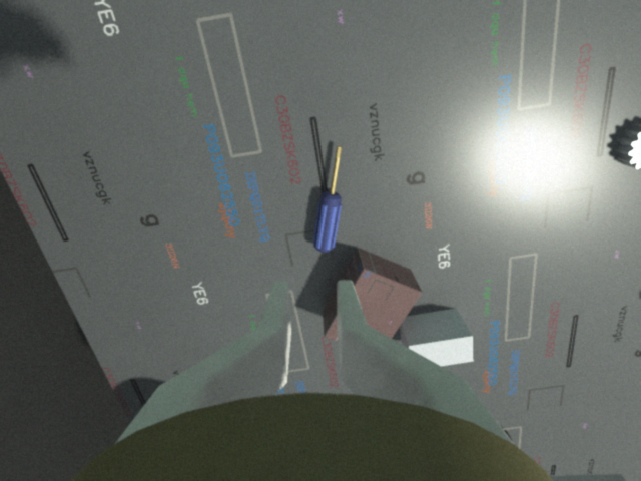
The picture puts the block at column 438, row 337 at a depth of 16.1 inches.
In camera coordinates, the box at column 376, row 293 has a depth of 14.9 inches.
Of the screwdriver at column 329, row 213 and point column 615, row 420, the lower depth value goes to the screwdriver at column 329, row 213.
